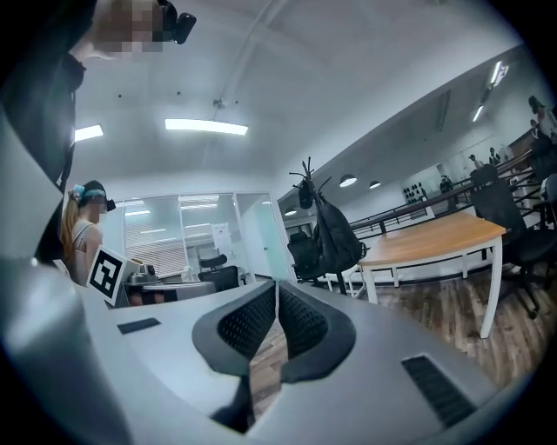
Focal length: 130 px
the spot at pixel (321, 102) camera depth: 190.3 cm
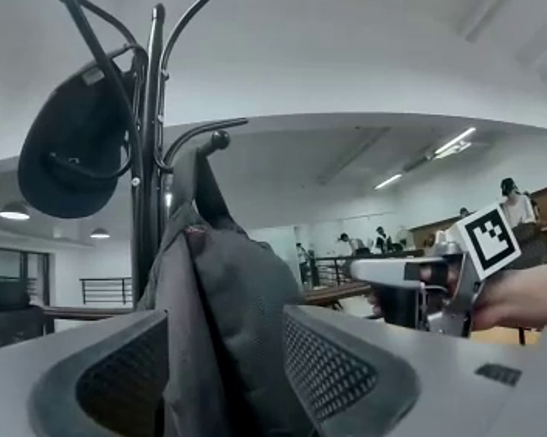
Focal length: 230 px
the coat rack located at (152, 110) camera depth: 29.1 cm
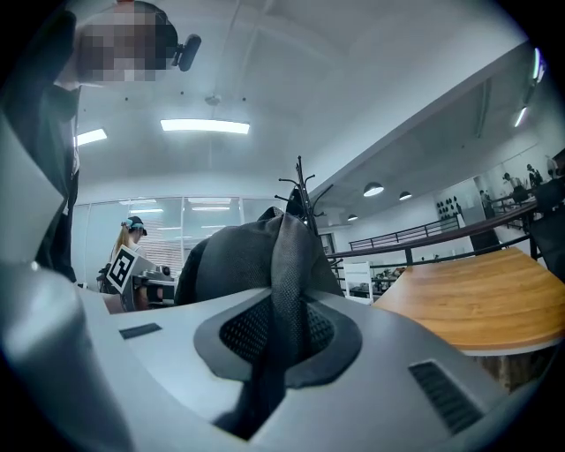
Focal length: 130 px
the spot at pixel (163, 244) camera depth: 185.2 cm
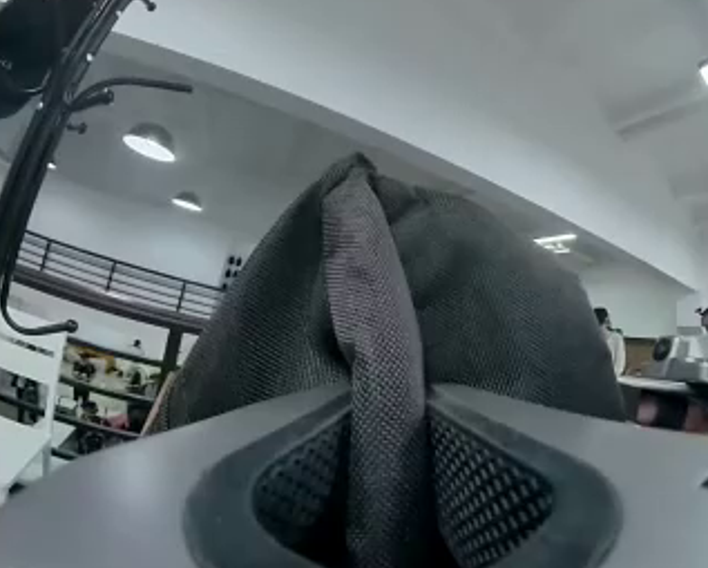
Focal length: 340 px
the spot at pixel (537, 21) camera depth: 194.8 cm
